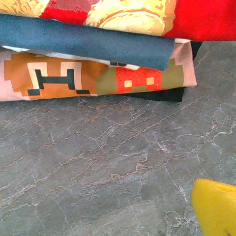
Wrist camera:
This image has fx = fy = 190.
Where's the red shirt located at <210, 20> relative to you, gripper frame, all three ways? In the tool frame, the red shirt located at <210, 20> is offset from the fingertips by 78 mm to the right, 75 mm up and 76 mm forward.
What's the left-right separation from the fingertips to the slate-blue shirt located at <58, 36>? Centering the tool tip on the slate-blue shirt located at <58, 36> calls for a sideways translation of 28 mm to the left.
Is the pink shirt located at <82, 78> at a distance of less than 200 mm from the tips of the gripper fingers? Yes.
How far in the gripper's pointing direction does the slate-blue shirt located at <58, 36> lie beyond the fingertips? Moving straight along its axis, the tool tip reaches the level of the slate-blue shirt located at <58, 36> after 90 mm.
